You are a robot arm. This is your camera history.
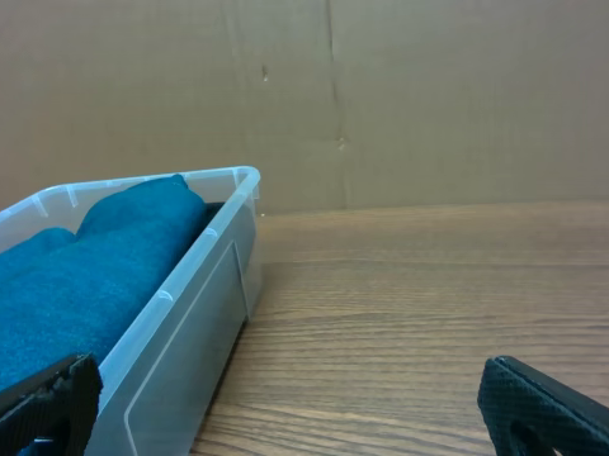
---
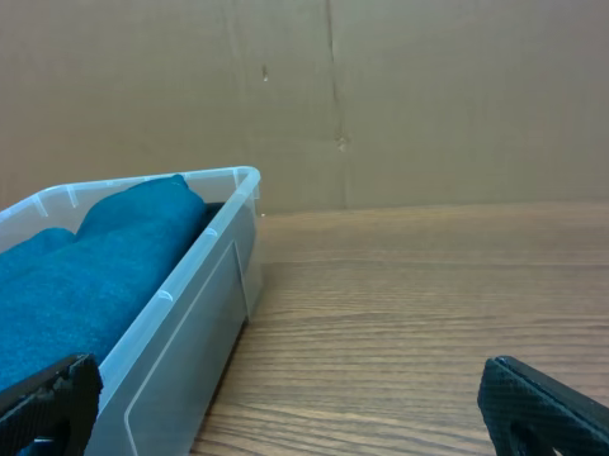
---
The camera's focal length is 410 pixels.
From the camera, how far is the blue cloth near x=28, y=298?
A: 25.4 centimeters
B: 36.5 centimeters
A
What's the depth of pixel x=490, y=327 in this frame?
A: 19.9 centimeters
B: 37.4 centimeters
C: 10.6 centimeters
B
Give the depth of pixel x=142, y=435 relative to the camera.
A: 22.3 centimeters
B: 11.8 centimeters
A
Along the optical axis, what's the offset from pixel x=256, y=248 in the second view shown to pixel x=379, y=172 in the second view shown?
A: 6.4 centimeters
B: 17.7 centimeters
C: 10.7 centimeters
B
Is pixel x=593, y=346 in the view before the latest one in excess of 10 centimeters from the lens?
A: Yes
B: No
A
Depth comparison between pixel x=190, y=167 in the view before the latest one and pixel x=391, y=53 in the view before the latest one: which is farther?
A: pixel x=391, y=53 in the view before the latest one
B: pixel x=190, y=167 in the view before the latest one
B
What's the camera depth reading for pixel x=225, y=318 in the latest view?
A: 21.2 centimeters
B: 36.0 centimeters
B
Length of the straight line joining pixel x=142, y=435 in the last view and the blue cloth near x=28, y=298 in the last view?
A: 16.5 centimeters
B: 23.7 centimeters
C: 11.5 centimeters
C
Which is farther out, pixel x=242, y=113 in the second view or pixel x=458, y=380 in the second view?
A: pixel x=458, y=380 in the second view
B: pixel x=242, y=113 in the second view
B
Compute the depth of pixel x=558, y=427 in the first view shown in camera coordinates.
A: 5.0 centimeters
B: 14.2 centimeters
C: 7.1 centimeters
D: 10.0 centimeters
C
